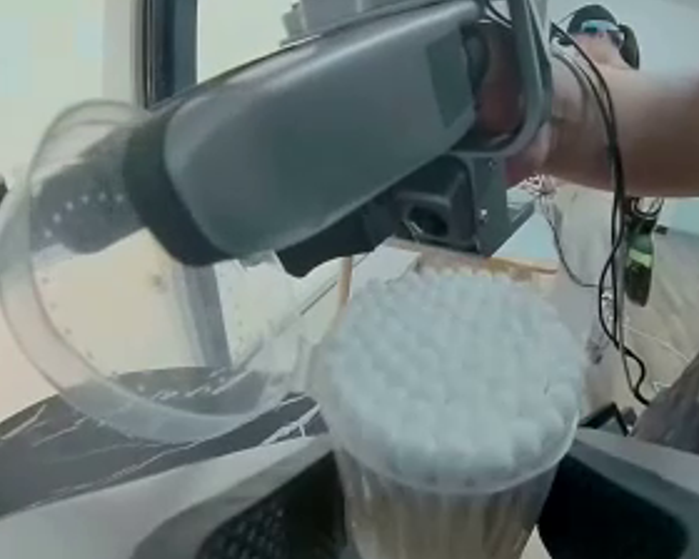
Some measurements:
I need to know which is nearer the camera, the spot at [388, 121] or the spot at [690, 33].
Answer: the spot at [388, 121]
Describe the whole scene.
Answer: A clear plastic container packed with cotton swabs stands with its lid flipped open, between dark gripper fingers at the bottom of the view. A grey gripper-like device reaches across the top, its tip near the open lid. Behind it are a person's arm, a person wearing a dark cap and glasses, and hanging black cables.
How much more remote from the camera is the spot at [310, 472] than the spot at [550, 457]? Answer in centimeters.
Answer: roughly 2.5 cm
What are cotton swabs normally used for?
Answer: Cleaning and personal care
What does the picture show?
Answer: A close view of an open clear tub full of cotton swabs, with a grey gripper-like device by its lid and a person in the background.
